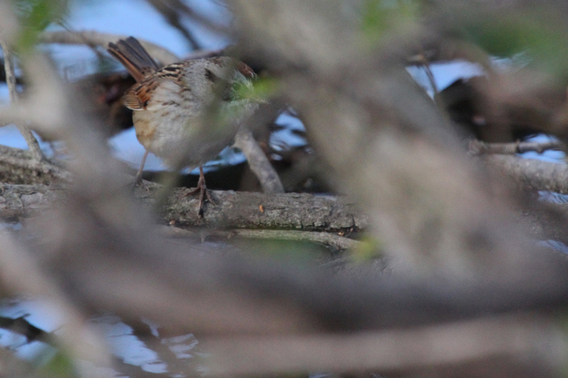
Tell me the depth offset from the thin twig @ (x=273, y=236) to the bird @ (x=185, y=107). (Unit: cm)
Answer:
8.8 centimetres
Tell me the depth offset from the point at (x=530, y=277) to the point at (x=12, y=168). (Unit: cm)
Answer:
36.6 centimetres
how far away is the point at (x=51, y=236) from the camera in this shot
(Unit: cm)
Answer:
27.0 centimetres
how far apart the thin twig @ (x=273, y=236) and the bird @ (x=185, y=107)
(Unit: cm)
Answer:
14.8 centimetres
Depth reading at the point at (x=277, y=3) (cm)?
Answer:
30.8 centimetres
